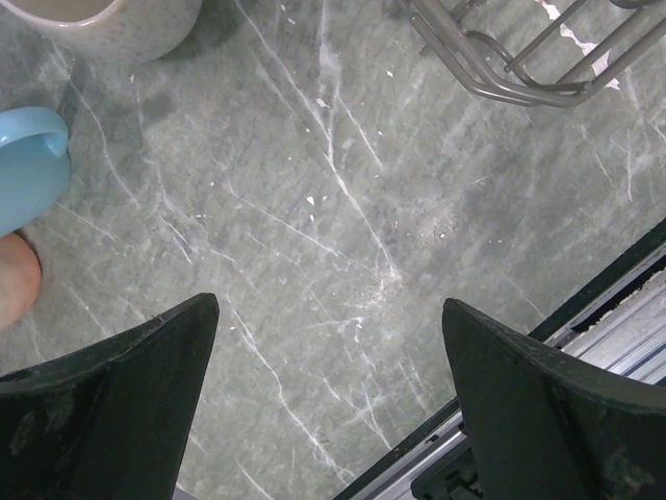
By what amount is the point at column 580, row 42 deeper than the point at column 506, row 402, in cm? No need to be exact. Answer: 16
What's the distance from my viewpoint to the point at column 642, row 396, in cm? No need to be exact. Answer: 7
Measure how far the point at column 143, row 89 and the point at column 589, row 110 are from each other. I need it in cm. No need to be exact. Answer: 30
Along the viewing direction, how far away is the point at column 269, row 249, in cm? No need to be exact. Answer: 31
Camera distance of the point at column 447, row 78, in cm? No need to be exact. Answer: 27
I'd like to know the distance between the point at column 506, row 402 and the point at column 642, row 396. I need it in cm. No need to be exact. Answer: 3
Depth of the point at column 143, row 89 from the viewer, in cm? No need to be exact. Answer: 27
